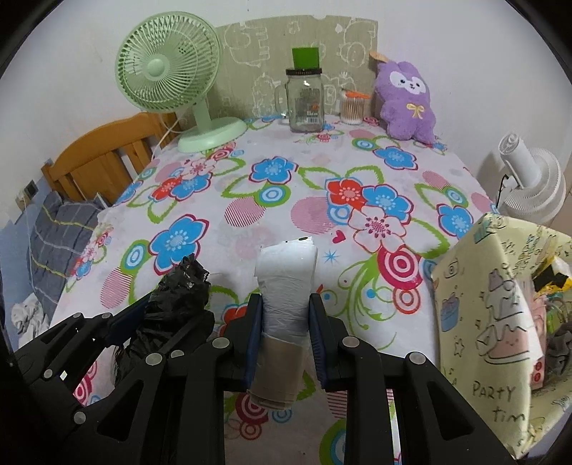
Along the camera's viewing axis, the black roll at (x=178, y=300) is 120 mm out.
The white plastic bag roll at (x=286, y=271) is at a depth of 118 mm.
The camera sees the spot at (x=410, y=188) at a depth of 277 mm.
Between the spot at (x=255, y=147) and the spot at (x=136, y=161), the lens is nearest to the spot at (x=255, y=147).
The spot at (x=314, y=405) has a depth from the camera of 133 mm.
The camera is separated from the spot at (x=142, y=207) by 313 mm.
Relative to the camera, the spot at (x=360, y=267) sits at a depth of 205 mm.
In this image, the depth of the spot at (x=379, y=274) is roughly 198 mm.
